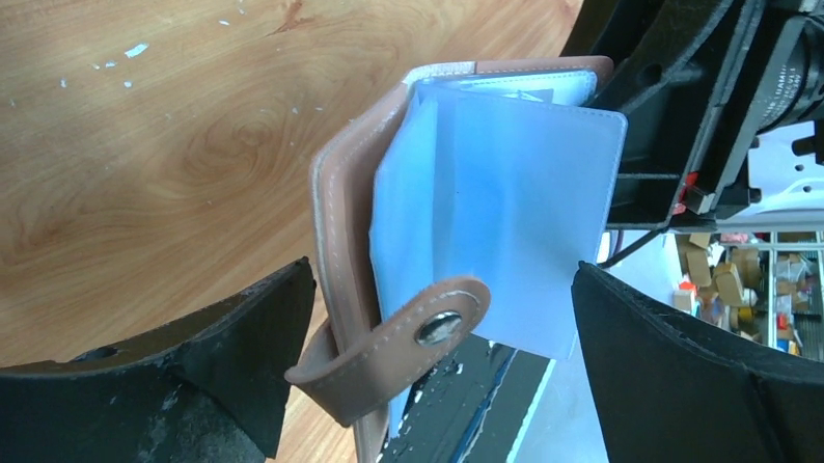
Question: fingertips to the card holder at column 367, row 354 under 4 centimeters?
Answer: no

